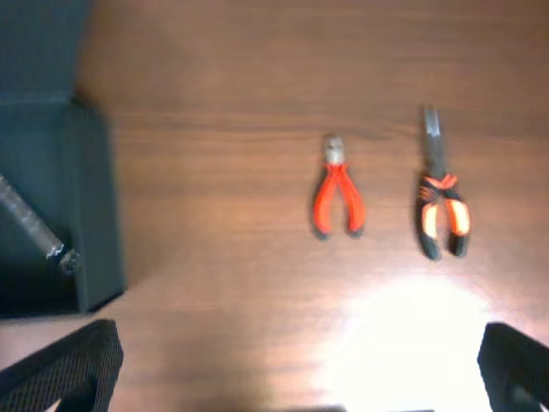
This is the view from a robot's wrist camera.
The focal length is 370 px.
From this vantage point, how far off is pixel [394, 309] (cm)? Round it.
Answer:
42 centimetres
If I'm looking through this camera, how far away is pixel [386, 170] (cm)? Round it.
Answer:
41 centimetres
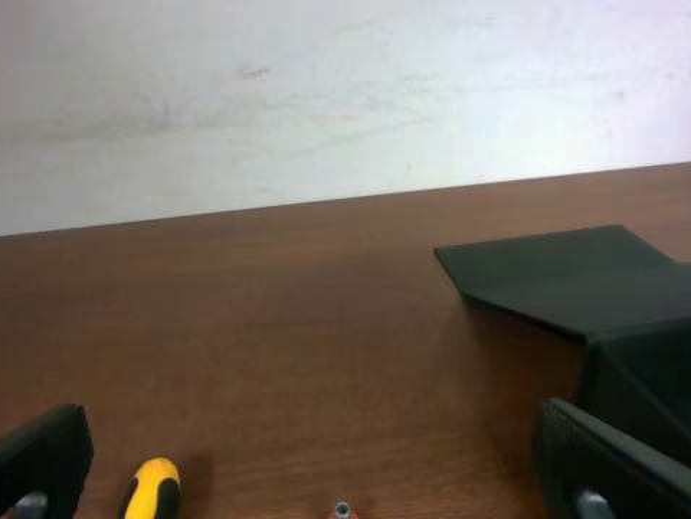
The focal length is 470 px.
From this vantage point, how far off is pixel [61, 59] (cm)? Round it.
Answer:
51 centimetres
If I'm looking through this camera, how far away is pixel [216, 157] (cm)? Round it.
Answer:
59 centimetres
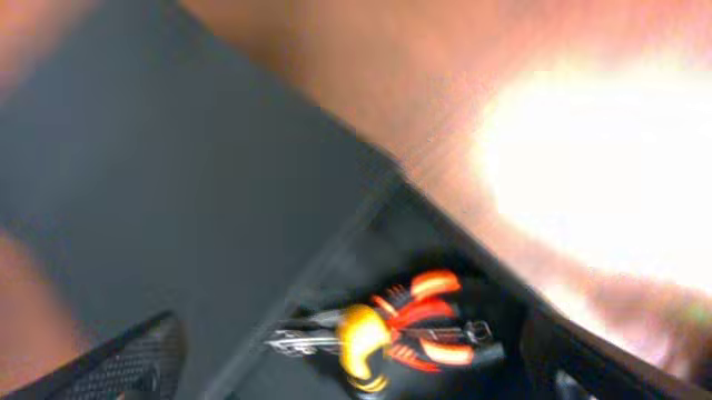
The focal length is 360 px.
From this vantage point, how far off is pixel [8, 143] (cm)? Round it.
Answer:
25 centimetres
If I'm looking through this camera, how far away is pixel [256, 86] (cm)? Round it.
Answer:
24 centimetres
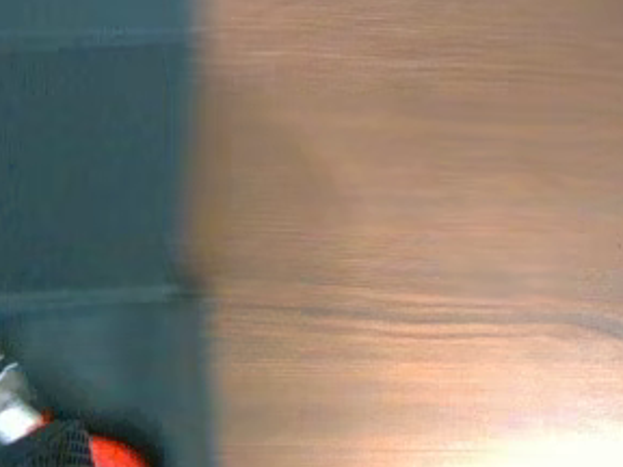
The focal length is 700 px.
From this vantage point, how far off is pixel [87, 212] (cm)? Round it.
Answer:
41 centimetres
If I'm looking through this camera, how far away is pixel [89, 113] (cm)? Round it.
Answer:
45 centimetres
